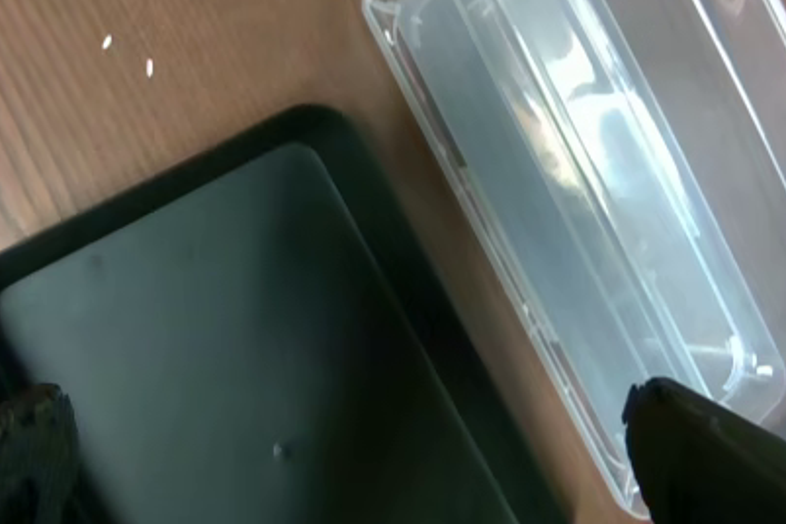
Which way is the matte black tray at pixel column 227, row 307, left or right of the gripper jaws?
left
Guess how far the matte black tray at pixel column 227, row 307 is from the lens. [cm] Just the number.
29.2
